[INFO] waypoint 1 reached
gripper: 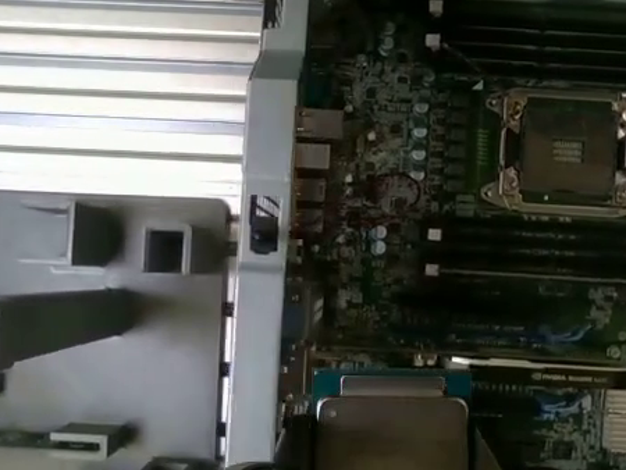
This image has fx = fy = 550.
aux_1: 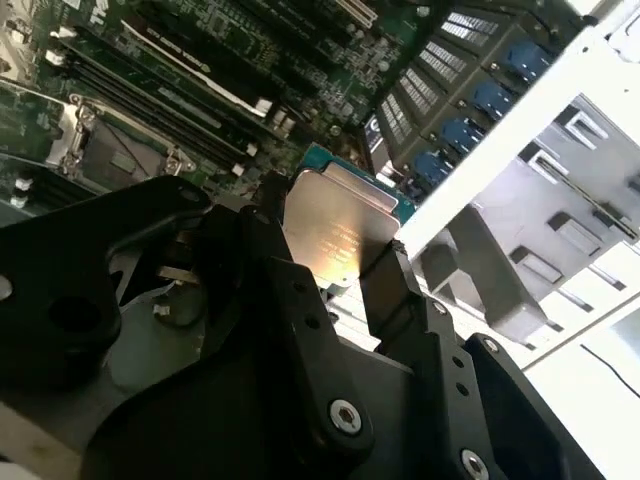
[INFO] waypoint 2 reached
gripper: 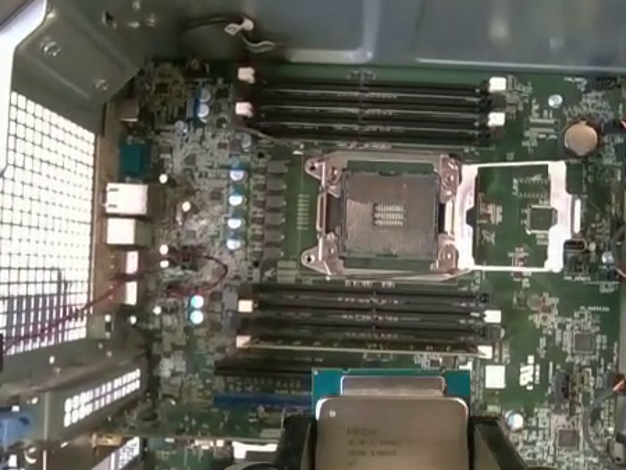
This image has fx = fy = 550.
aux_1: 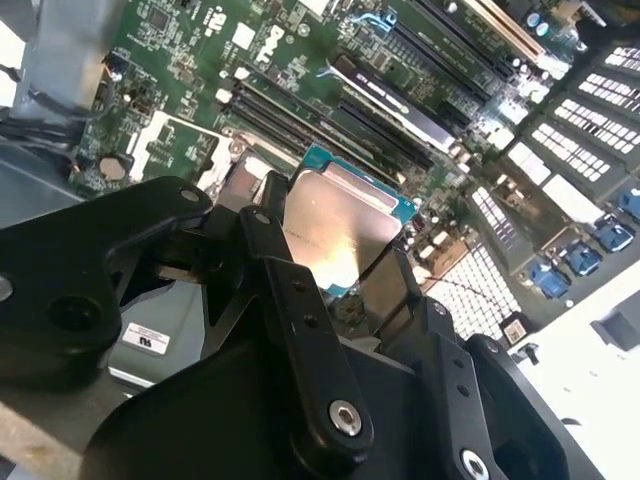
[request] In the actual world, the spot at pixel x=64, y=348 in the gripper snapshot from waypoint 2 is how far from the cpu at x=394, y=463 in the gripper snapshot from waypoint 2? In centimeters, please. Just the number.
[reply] 19.5
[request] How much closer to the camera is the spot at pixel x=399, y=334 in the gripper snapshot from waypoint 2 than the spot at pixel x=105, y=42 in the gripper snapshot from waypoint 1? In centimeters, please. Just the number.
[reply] 5.8
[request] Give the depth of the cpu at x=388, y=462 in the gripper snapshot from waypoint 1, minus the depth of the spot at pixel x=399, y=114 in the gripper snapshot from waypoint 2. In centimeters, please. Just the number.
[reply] -18.5
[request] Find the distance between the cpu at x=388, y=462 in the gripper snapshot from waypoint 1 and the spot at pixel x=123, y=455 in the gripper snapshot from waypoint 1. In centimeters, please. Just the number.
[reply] 26.4
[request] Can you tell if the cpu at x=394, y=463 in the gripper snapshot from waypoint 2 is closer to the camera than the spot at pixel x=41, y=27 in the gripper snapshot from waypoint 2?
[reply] yep
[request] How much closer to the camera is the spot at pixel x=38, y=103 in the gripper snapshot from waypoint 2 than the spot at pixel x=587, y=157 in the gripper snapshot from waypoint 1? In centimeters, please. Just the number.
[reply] 7.0
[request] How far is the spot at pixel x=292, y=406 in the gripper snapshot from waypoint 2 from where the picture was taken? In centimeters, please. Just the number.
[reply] 32.5
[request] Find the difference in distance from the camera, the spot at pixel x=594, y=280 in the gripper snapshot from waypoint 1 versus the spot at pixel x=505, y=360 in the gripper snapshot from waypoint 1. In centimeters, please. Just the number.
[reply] 6.7
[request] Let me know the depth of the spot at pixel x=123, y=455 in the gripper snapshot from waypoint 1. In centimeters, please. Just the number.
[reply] 35.6
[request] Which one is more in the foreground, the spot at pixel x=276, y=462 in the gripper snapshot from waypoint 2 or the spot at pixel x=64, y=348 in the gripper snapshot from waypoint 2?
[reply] spot at pixel x=276, y=462 in the gripper snapshot from waypoint 2
